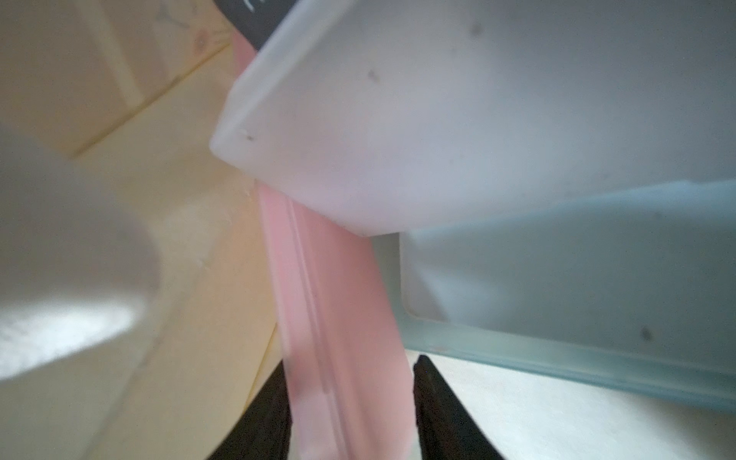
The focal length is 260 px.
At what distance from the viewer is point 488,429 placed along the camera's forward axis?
0.153 m

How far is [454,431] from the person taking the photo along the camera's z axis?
0.062 metres

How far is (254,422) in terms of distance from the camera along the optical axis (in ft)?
0.214

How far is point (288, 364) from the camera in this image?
3.28 inches

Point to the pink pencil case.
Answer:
(319, 279)

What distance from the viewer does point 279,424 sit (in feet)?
0.242

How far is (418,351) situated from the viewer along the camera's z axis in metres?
0.158

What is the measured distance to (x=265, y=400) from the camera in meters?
0.073

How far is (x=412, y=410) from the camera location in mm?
108
